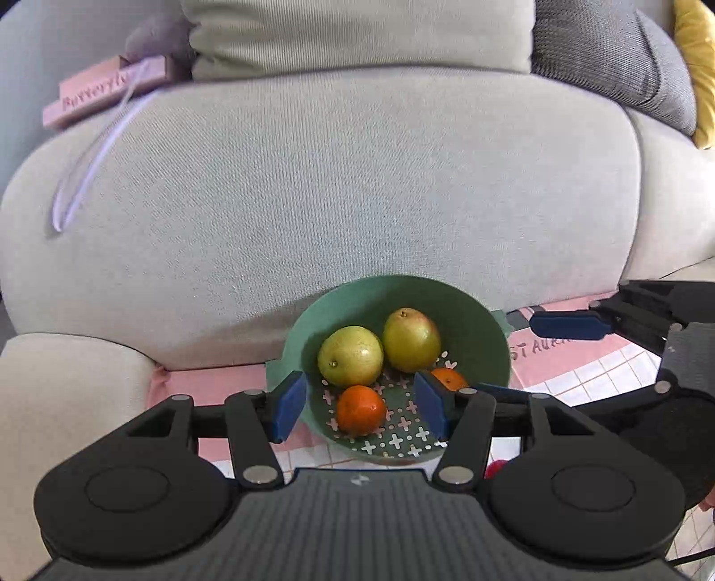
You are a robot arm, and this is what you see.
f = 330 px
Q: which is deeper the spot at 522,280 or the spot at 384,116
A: The spot at 522,280, by depth.
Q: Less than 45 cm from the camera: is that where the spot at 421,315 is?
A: Yes.
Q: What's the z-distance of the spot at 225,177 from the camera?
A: About 26.9 cm from the camera.
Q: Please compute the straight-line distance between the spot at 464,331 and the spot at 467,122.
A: That's roughly 21.3 cm.
